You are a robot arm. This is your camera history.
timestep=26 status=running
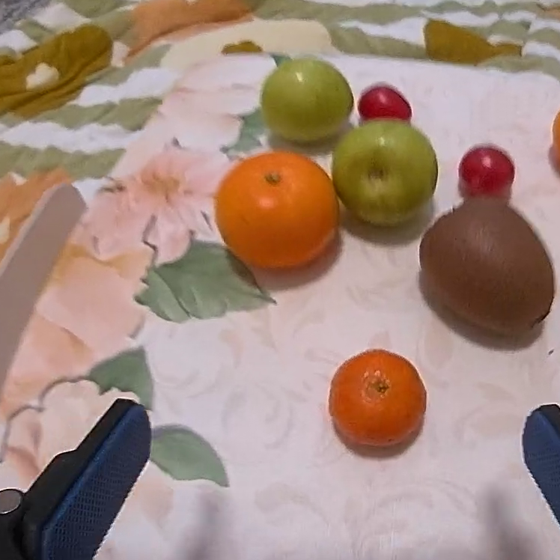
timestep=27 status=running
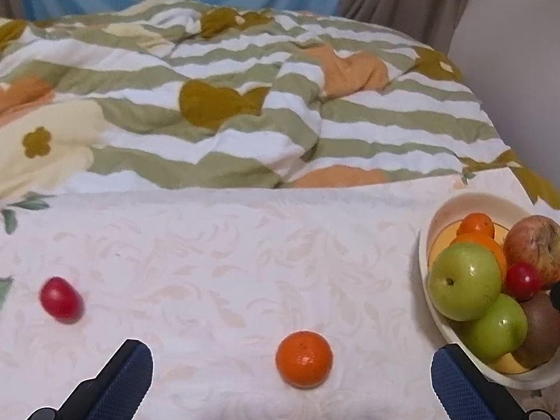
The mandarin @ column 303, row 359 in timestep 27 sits 21.0 cm from the camera.
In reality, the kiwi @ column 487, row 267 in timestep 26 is 6.2 cm wide.
